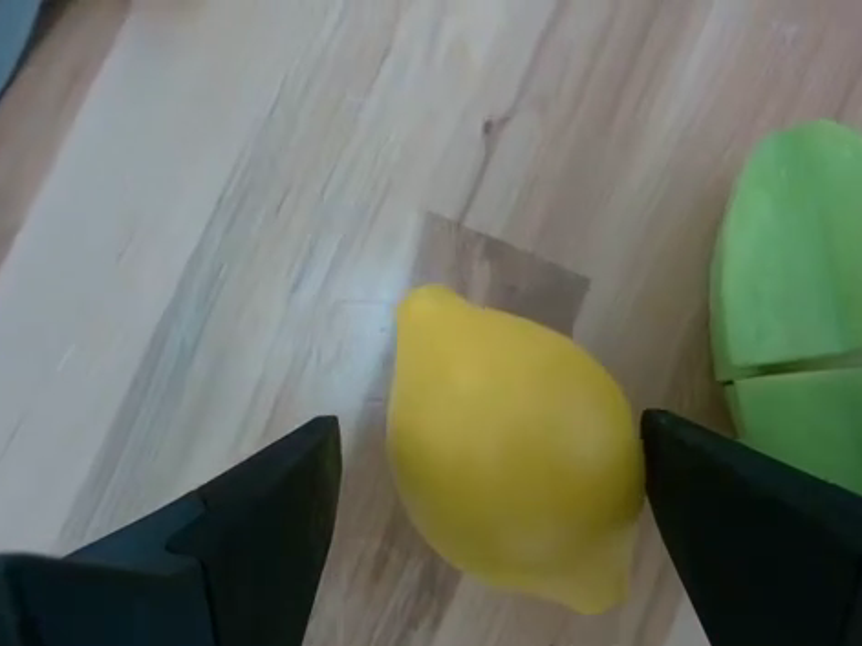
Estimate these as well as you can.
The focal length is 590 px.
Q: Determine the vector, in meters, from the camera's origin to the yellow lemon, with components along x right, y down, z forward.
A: (0.014, 0.018, 0.096)
